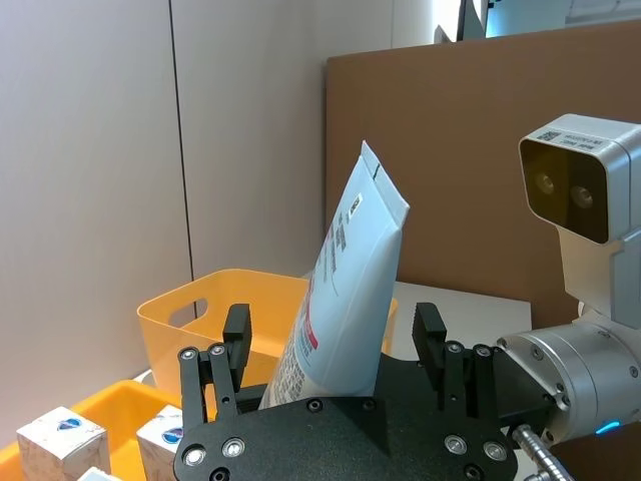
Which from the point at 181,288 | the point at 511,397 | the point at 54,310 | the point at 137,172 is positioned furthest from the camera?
the point at 181,288

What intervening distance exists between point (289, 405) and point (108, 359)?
46.8 cm

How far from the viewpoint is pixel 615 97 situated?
0.63 meters

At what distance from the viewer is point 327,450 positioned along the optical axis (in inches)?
4.78

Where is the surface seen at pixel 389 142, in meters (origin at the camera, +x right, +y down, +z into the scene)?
(0.152, -0.218, 0.861)

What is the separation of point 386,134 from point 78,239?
2.073 ft

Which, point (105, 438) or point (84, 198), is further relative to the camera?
point (84, 198)

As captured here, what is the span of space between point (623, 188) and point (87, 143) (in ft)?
1.62

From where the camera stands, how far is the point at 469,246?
32.26 inches

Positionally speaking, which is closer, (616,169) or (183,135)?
(616,169)

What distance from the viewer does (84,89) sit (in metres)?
0.44

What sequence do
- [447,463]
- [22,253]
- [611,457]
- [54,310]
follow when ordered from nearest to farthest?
1. [447,463]
2. [22,253]
3. [54,310]
4. [611,457]

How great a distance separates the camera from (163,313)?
53.1 centimetres

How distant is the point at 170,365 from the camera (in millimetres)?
470

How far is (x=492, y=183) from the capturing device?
0.77 m

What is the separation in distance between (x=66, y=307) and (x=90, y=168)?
0.532 feet

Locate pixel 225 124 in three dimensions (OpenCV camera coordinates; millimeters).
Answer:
(-155, -195, 652)

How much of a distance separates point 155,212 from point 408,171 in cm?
53.0

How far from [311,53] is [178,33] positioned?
1.271ft

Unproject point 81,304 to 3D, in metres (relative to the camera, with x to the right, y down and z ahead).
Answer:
(-0.283, 0.073, 0.465)

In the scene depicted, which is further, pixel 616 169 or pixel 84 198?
pixel 84 198

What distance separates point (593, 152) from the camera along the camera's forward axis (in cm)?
13.7

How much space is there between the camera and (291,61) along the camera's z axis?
79.9 centimetres
